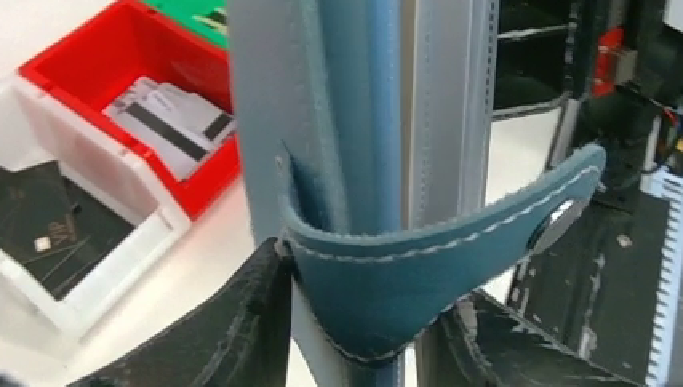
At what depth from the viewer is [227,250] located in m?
0.559

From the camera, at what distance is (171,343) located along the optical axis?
0.091 metres

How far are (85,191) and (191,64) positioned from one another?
138mm

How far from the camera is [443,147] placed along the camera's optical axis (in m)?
0.112

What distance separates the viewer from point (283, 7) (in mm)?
100

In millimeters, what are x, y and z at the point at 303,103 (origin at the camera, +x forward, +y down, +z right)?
(102, -13, -6)

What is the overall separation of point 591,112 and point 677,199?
0.110 meters

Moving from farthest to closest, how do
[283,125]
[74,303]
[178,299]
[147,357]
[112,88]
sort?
[112,88] → [178,299] → [74,303] → [283,125] → [147,357]

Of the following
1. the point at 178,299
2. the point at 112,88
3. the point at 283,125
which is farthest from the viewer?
the point at 112,88

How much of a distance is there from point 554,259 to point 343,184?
20.00 inches

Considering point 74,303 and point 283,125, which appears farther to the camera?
point 74,303

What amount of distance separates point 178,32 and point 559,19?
0.455 meters

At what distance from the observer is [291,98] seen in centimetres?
10.7

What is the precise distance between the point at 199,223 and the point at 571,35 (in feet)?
1.429

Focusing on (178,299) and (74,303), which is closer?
(74,303)

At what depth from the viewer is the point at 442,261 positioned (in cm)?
9.7

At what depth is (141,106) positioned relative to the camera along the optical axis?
60.3 centimetres

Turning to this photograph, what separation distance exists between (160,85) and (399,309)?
1.835ft

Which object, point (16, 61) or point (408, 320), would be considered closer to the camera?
point (408, 320)

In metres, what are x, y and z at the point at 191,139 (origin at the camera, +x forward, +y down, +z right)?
(0.586, -0.046, -0.127)

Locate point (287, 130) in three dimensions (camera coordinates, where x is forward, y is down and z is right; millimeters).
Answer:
(113, -10, -9)

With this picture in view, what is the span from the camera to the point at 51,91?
0.536 metres

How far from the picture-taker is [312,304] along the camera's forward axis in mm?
113
